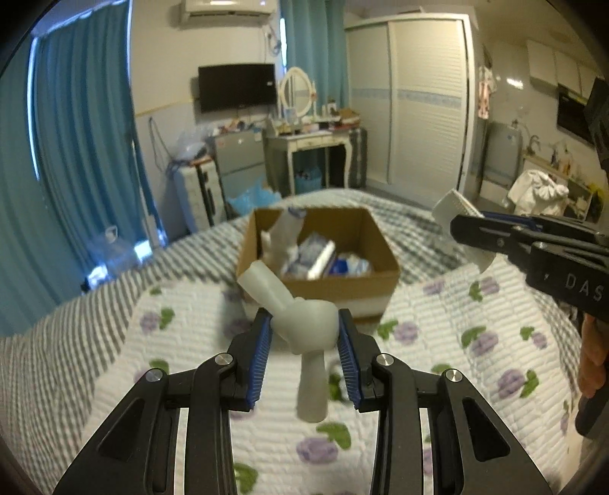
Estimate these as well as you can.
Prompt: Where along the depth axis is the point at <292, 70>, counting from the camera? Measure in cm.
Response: 174

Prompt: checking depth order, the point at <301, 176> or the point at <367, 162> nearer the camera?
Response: point at <301, 176>

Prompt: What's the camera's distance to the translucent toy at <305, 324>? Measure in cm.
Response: 11

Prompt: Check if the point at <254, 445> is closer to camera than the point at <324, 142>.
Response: yes

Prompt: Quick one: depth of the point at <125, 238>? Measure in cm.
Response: 164

